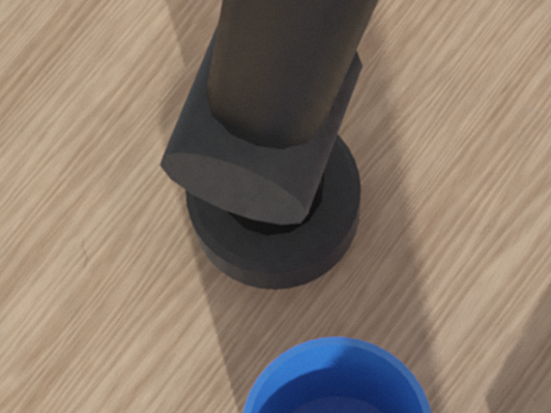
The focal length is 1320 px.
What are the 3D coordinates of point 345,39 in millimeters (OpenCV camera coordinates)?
(21, -51, 406)

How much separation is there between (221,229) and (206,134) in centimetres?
11.1

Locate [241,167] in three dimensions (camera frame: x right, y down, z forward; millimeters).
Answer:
(-13, -15, 491)

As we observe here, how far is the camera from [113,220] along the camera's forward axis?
0.64 m

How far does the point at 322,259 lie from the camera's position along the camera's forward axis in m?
0.60

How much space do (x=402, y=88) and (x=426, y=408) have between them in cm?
21.0

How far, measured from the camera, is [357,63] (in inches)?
20.82

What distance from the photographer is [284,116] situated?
1.517ft

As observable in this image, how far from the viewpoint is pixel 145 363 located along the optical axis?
62.0cm

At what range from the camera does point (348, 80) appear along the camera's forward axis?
1.716 feet

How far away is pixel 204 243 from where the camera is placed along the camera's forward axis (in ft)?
1.99

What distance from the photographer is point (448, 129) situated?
0.65m

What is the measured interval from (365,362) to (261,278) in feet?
0.31

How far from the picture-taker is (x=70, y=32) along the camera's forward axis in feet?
2.23

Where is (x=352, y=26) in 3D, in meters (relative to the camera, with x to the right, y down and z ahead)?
(0.023, -0.054, 0.397)
